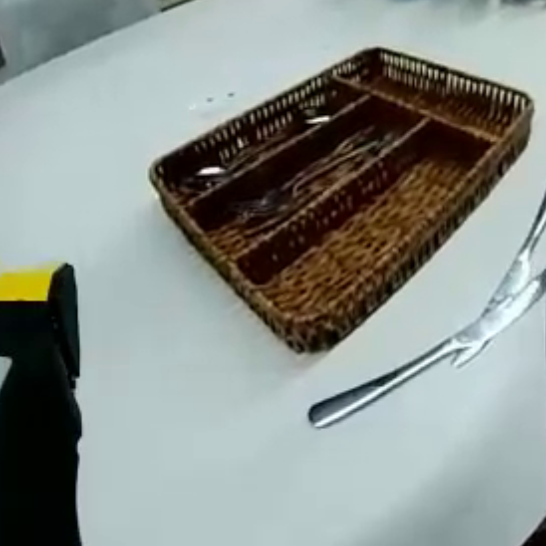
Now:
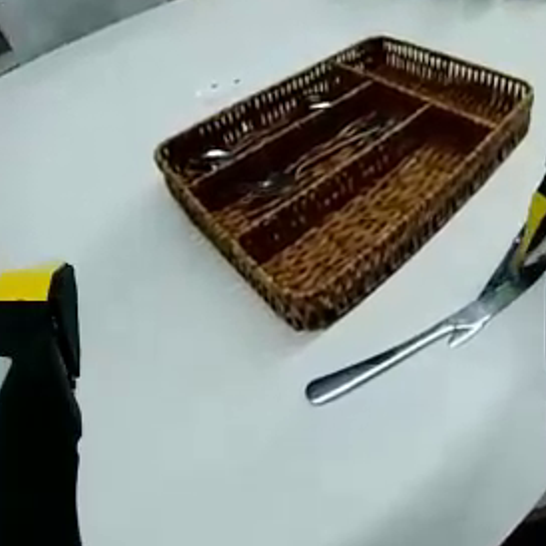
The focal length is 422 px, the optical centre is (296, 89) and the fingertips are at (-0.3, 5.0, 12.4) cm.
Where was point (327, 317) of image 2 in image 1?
[329, 339]
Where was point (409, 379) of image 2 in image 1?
[412, 400]
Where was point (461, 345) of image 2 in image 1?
[464, 364]
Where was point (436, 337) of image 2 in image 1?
[439, 357]
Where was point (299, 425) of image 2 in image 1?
[301, 448]
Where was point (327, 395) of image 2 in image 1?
[330, 418]
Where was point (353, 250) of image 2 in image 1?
[354, 269]
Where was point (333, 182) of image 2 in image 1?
[332, 200]
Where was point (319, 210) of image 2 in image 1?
[318, 229]
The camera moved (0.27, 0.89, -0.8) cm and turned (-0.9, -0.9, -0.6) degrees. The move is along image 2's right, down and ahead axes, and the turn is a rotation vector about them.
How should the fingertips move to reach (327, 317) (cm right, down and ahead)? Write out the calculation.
Same point in image 1: (329, 339)
Lens distortion: too large to triangulate
Depth ≈ 27.4 cm
Right of the camera ≈ 2.2 cm
Down from the camera ≈ 16.6 cm
From the fingertips = (right, down, depth) - fingertips = (2.2, 16.6, 27.4) - (-0.3, 5.0, 12.4) = (2.5, 11.6, 15.0) cm
Between the fingers? no
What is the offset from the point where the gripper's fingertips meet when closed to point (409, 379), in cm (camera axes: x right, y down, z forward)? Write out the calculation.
Same point in image 1: (412, 400)
Lens distortion: too large to triangulate
Depth ≈ 22.4 cm
Right of the camera ≈ 7.5 cm
Down from the camera ≈ 19.2 cm
From the fingertips = (right, down, depth) - fingertips = (7.5, 19.2, 22.4) - (-0.3, 5.0, 12.4) = (7.8, 14.2, 10.0) cm
Between the fingers? no
